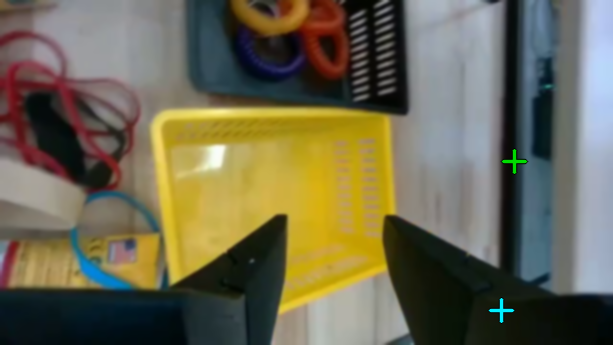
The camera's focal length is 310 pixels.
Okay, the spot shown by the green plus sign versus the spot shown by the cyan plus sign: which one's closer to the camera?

the spot shown by the cyan plus sign

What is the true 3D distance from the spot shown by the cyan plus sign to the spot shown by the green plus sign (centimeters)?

~45.0 centimetres

